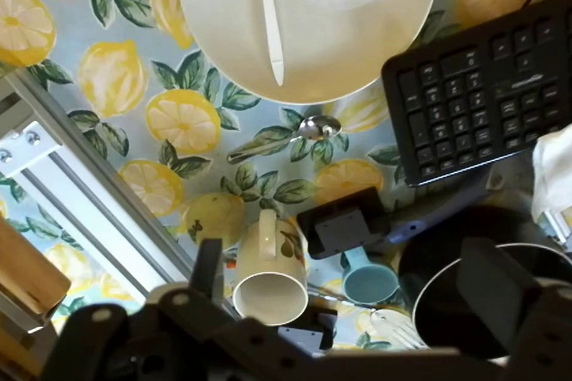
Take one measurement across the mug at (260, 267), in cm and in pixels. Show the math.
Real span ~ 7.7 cm
Opposite edges: (235, 267), (305, 267)
Span in pixels = 305 - 235 = 70 px
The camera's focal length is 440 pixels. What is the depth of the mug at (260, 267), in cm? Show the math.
Depth = focal length * real span / span in pixels = 440 * 7.7 / 70 = 48.4 cm
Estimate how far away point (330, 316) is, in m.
0.63
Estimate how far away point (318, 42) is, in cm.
41.7
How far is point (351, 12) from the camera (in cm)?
40.2
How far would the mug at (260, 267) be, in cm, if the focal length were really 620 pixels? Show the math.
Depth = focal length * real span / span in pixels = 620 * 7.7 / 70 = 68.2 cm
